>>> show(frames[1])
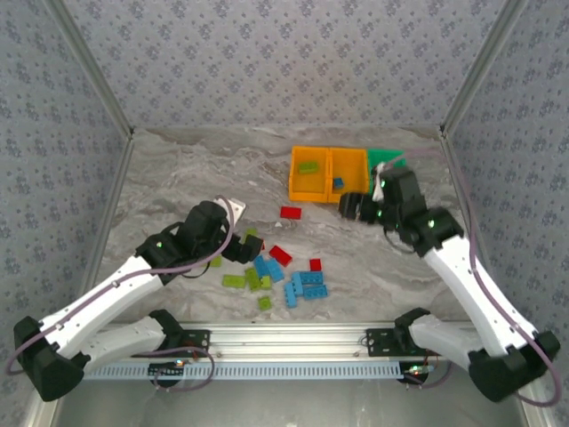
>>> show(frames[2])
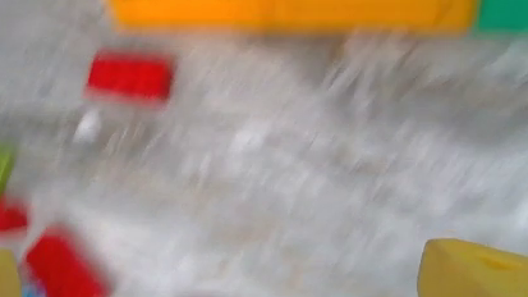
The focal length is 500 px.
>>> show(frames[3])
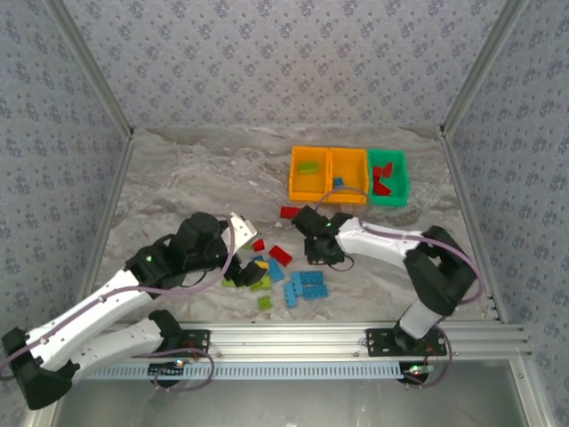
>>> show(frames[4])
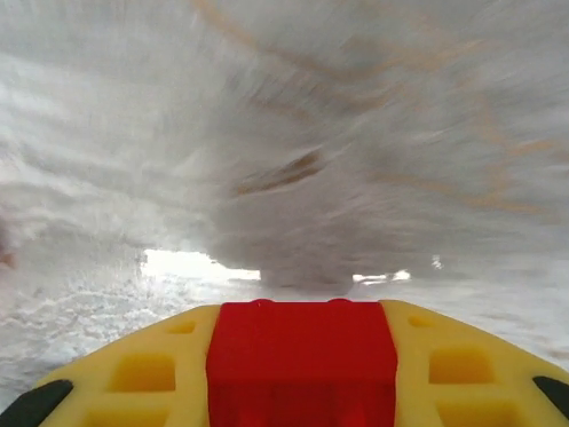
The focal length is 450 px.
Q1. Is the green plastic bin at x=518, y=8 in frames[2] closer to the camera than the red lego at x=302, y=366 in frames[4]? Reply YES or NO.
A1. NO

